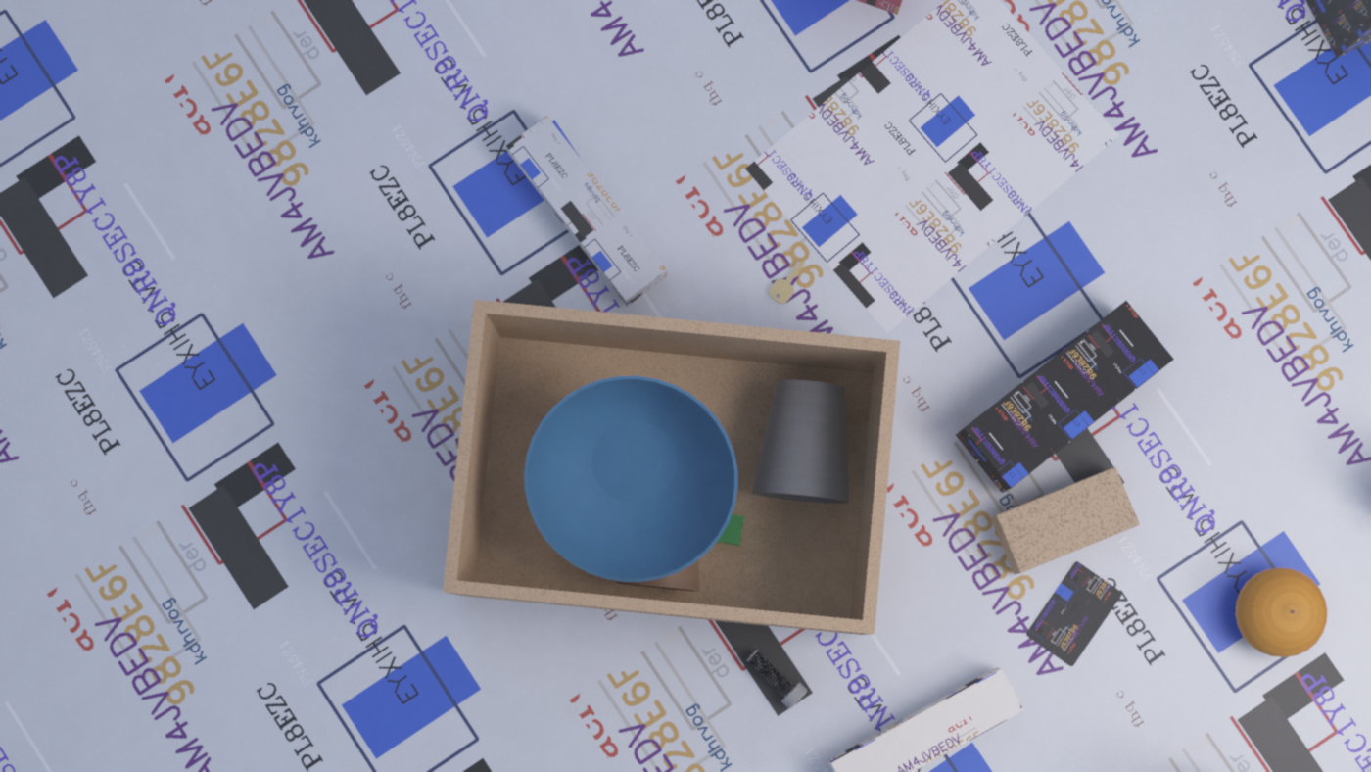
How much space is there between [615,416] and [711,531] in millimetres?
137

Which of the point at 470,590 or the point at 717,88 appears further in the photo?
the point at 717,88

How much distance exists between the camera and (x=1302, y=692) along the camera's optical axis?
2229mm

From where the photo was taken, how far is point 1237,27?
7.537 ft

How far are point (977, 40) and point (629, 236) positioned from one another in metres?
0.393

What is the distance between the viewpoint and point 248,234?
227.9 centimetres

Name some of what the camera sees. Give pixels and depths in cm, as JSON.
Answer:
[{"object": "box", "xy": [934, 728], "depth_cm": 218.6}]

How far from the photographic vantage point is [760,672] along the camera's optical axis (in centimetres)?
223.2

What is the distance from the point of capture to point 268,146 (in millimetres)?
2288

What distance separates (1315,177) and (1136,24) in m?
0.227

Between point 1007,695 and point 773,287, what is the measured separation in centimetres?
44.4

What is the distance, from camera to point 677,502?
217.0 centimetres

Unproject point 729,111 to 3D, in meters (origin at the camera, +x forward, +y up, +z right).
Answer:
(2.290, 0.266, 0.042)

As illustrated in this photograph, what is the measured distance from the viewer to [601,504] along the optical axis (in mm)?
2174

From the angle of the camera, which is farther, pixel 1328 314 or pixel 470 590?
pixel 1328 314

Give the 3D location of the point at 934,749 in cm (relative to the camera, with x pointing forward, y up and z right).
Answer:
(218.4, -33.6, 23.0)

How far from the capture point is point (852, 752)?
85.98 inches

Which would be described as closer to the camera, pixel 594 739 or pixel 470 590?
pixel 470 590
